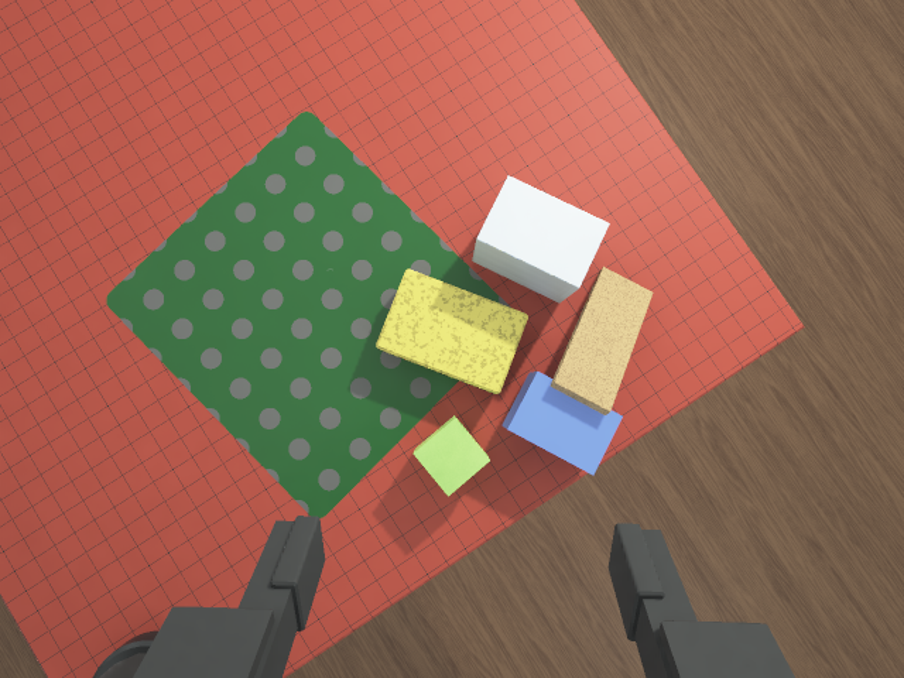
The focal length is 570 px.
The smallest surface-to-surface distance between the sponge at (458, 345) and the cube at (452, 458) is 2.8 cm.
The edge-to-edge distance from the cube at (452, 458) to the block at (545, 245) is 12.3 cm.
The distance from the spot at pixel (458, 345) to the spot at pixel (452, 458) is 8.6 cm.
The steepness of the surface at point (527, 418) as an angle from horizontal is 0 degrees.
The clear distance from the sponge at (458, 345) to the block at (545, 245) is 2.6 cm.
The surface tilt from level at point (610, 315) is 23 degrees.
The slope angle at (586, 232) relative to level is 0 degrees.
